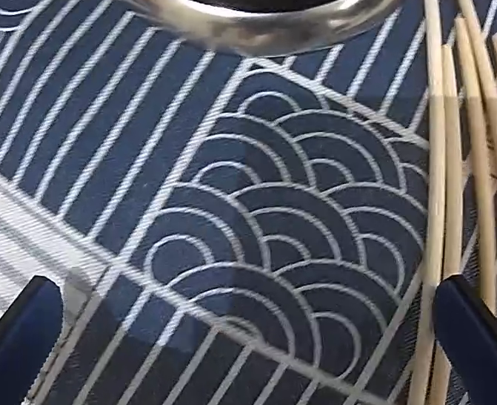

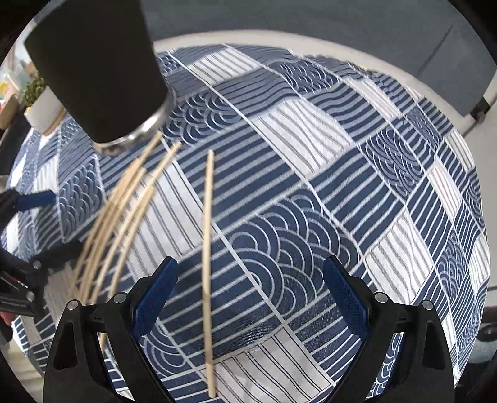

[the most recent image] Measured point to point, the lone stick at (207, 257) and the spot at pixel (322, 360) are 11.6cm apart.
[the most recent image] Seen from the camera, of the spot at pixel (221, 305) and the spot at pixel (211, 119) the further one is the spot at pixel (211, 119).
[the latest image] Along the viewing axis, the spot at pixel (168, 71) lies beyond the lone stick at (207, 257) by 8.0cm.
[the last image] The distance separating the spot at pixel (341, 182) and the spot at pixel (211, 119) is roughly 13.0cm.
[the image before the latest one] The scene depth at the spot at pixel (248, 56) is 13.7cm.
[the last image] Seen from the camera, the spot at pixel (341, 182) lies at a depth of 14.3cm.
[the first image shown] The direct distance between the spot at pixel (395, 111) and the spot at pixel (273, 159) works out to 4.1cm.
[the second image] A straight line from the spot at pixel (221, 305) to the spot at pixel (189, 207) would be 7.3cm long.
